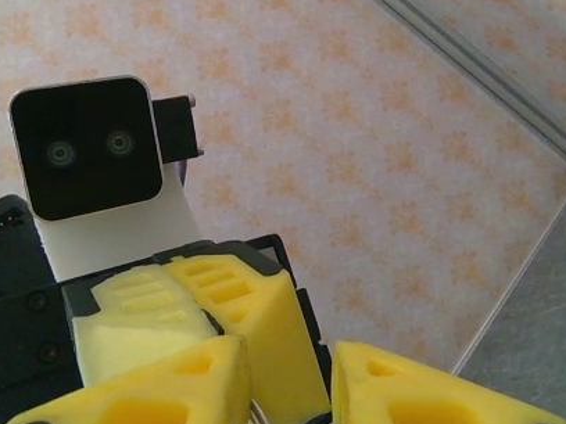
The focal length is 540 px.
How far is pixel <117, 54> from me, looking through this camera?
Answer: Roughly 77.8 centimeters.
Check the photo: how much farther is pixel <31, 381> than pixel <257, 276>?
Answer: Roughly 2.3 centimeters.
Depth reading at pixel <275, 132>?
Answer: Roughly 81.0 centimeters.
